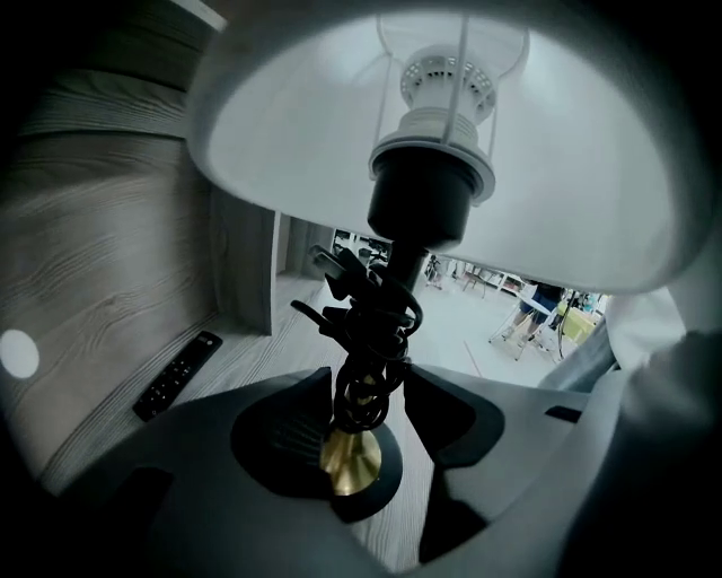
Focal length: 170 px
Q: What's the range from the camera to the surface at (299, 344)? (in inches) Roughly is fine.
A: 11 inches.
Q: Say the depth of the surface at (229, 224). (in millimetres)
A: 199 millimetres.
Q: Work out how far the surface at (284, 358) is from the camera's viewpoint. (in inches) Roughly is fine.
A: 9 inches.
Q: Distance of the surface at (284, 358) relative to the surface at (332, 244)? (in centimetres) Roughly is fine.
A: 32 centimetres.
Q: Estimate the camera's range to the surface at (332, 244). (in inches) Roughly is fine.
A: 18 inches.
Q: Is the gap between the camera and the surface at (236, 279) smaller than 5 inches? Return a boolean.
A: False
